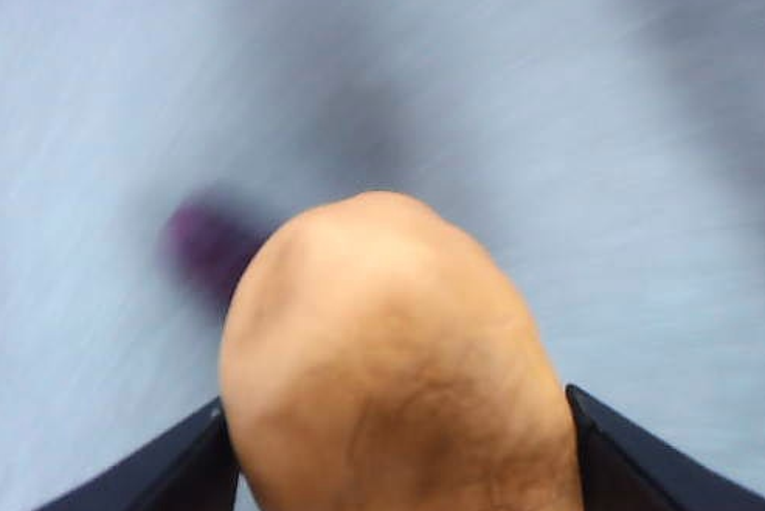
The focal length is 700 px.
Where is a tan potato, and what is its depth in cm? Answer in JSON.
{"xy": [399, 413], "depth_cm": 9.6}
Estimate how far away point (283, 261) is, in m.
0.107
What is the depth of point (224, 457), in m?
0.115
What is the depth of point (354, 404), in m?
0.095
